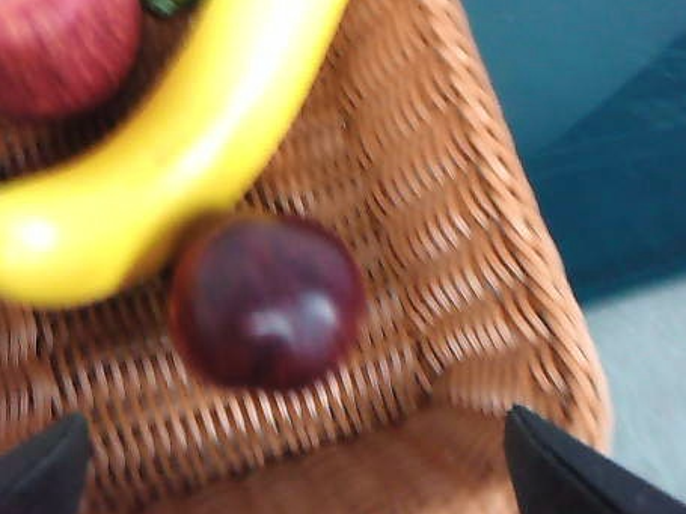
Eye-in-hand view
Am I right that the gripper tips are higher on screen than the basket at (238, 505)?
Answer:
Yes.
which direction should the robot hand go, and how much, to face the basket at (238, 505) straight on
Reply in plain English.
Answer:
Jog 20 mm left and 75 mm down.
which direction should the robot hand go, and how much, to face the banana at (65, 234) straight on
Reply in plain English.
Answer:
Jog 66 mm left and 12 mm up.
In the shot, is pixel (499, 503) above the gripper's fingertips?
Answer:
No.
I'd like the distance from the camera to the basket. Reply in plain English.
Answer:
Maybe 215 mm.
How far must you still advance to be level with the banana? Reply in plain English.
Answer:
Still 77 mm.
